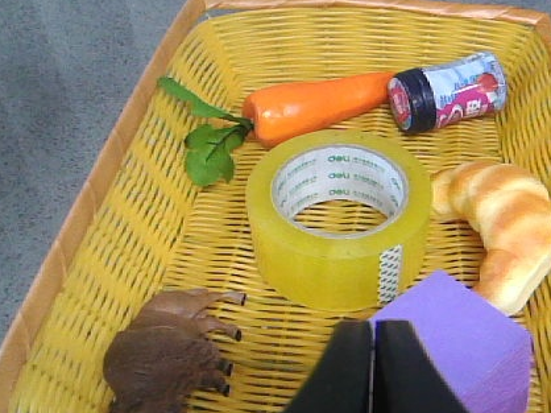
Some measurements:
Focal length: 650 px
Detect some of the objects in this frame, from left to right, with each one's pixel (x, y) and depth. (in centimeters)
orange carrot: [280, 112]; 44.7 cm
yellow tape roll: [324, 269]; 34.7 cm
small can: [421, 99]; 45.6 cm

